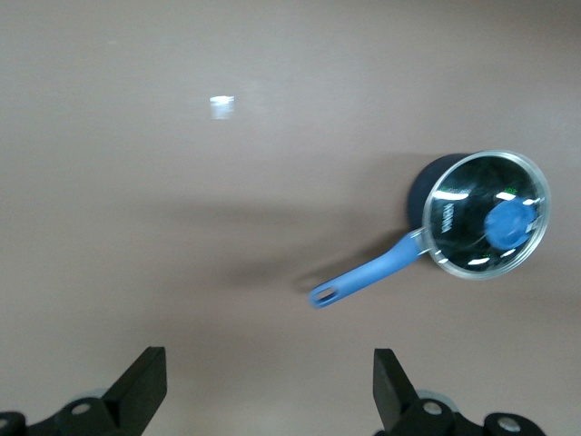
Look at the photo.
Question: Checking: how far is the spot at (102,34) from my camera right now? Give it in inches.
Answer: Around 18.2 in.

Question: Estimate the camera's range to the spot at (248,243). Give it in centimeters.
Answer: Around 53.2 cm.

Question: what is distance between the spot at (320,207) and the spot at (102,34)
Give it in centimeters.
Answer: Around 37.7 cm.

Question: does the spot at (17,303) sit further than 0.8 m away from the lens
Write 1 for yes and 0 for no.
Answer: 0

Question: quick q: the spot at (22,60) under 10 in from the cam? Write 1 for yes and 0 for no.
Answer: 0

